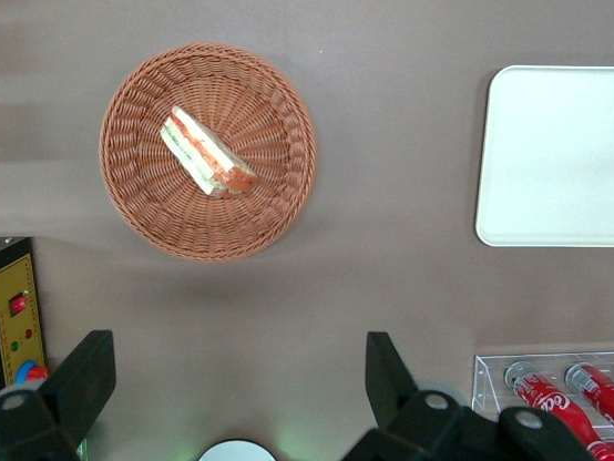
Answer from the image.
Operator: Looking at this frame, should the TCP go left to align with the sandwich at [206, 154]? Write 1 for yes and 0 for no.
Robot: 1
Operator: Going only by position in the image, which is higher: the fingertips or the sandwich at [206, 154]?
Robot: The sandwich at [206, 154].
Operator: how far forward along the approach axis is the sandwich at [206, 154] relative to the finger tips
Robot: 37.6 cm.
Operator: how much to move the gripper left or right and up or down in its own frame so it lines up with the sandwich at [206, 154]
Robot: 7.0 cm left and 4.7 cm up.
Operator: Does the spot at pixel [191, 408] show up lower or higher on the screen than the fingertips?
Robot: Lower.
